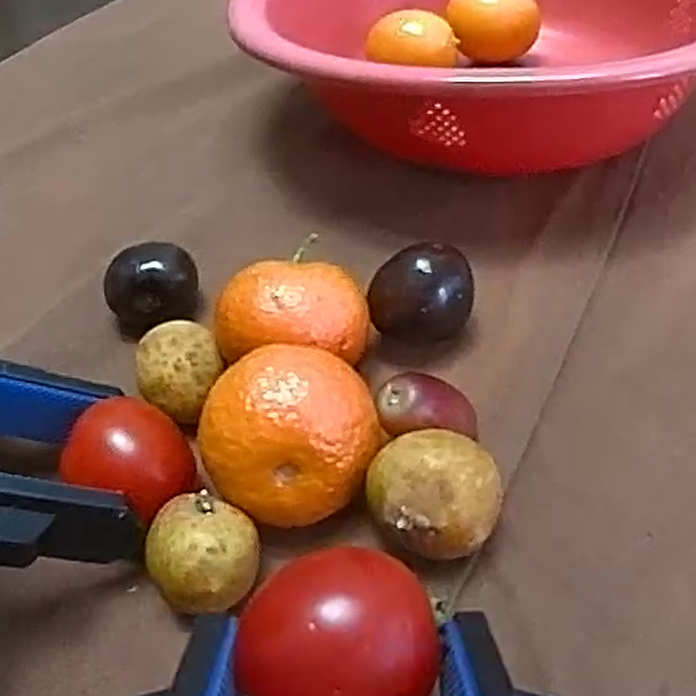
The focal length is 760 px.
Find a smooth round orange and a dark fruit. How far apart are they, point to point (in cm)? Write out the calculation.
Smooth round orange: at (290, 435), depth ≈ 15.4 cm
Dark fruit: at (421, 290), depth ≈ 18.7 cm
Gap across the image ≈ 4.8 cm
Depth gap = 18.7 - 15.4 = 3.3 cm
Total distance = √(gap across the image² + depth gap²) = √(4.8² + 3.3²) = 5.8 cm
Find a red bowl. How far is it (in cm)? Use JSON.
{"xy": [642, 10], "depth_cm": 26.5}
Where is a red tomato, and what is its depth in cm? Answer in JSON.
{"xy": [338, 642], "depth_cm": 10.6}
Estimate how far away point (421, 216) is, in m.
0.237
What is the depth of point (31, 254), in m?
0.265
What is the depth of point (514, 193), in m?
0.237
